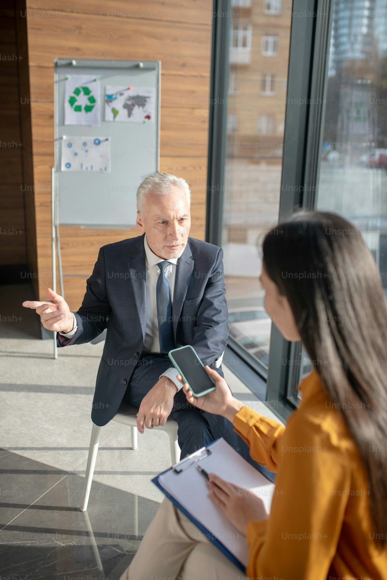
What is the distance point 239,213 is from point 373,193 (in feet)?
6.26

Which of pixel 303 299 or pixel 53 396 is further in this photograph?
pixel 53 396

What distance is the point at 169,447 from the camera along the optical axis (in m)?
2.69

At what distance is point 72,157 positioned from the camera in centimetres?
369

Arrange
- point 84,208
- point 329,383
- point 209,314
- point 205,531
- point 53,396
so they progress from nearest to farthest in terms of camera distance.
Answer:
point 329,383, point 205,531, point 209,314, point 53,396, point 84,208

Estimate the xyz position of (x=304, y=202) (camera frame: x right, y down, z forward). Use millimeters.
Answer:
(612, -480, 2775)

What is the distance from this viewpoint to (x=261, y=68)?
11.6ft

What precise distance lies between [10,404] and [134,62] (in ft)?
8.14

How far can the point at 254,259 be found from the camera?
13.5ft

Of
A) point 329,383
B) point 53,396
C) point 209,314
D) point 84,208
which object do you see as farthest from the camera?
point 84,208

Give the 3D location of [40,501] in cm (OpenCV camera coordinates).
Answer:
(-67, 92, 220)

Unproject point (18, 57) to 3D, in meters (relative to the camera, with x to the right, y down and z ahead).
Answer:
(-1.64, -2.18, 4.73)

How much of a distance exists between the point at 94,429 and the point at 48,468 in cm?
57

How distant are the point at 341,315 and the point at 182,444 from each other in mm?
1082

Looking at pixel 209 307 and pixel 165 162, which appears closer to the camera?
pixel 209 307

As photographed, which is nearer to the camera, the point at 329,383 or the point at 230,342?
the point at 329,383

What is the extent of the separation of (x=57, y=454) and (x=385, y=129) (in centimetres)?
216

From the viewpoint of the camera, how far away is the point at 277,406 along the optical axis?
309 cm

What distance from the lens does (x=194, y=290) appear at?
6.84 feet

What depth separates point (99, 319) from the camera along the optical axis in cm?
211

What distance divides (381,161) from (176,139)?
7.25 feet

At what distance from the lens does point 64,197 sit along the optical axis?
147 inches

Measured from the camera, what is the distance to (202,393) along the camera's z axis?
57.5 inches
